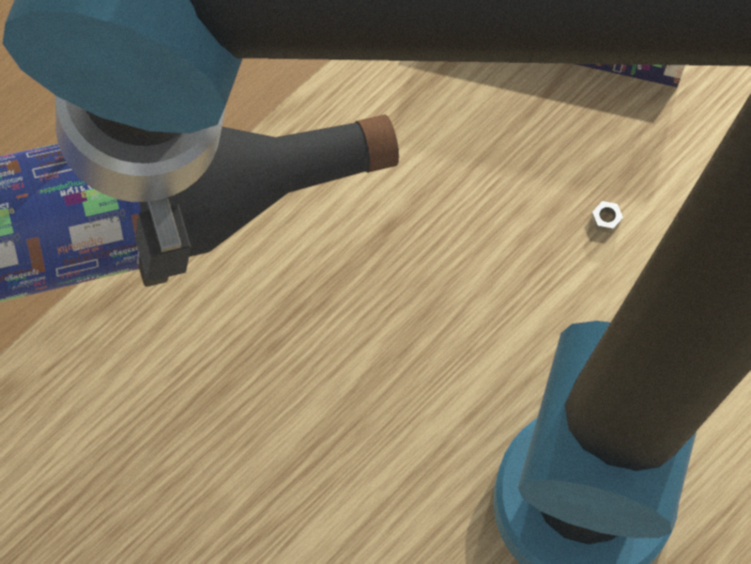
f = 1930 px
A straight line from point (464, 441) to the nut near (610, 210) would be 21 centimetres long.
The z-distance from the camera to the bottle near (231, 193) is 104 centimetres.
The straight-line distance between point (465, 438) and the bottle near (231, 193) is 39 centimetres.
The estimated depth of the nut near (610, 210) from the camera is 142 centimetres.
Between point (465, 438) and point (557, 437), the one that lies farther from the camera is point (465, 438).
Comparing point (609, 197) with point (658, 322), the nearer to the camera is point (658, 322).
